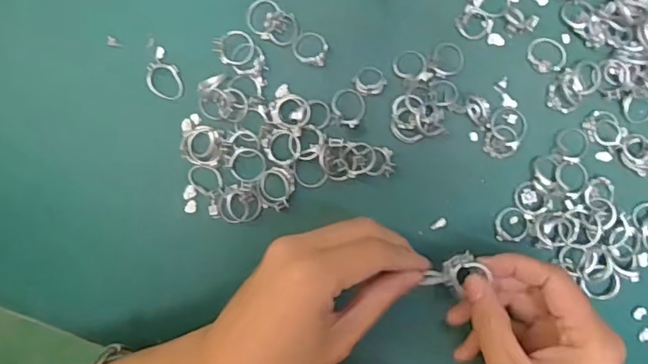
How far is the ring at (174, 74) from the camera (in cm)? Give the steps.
Edges: (145, 81), (182, 81)
Real span ≈ 2.2 cm
Span in the image = 182 − 145 = 37 px
Focal length ≈ 520 px
Depth = focal length × real span ÷ span in the image = 520 × 2.2 ÷ 37 = 30.9 cm
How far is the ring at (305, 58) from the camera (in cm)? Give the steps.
Edges: (292, 48), (328, 48)
Real span ≈ 2.2 cm
Span in the image = 328 − 292 = 36 px
Depth = focal length × real span ÷ span in the image = 520 × 2.2 ÷ 36 = 31.8 cm
